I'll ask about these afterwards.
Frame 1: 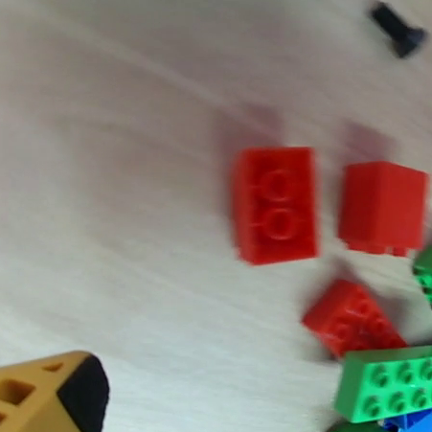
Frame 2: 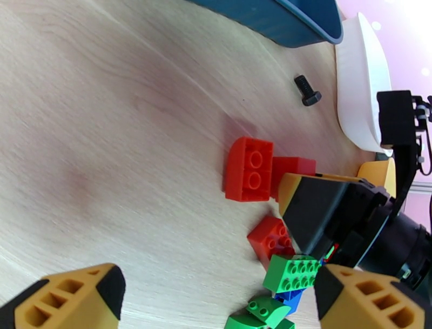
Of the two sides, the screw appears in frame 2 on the right.
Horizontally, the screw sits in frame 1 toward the right.
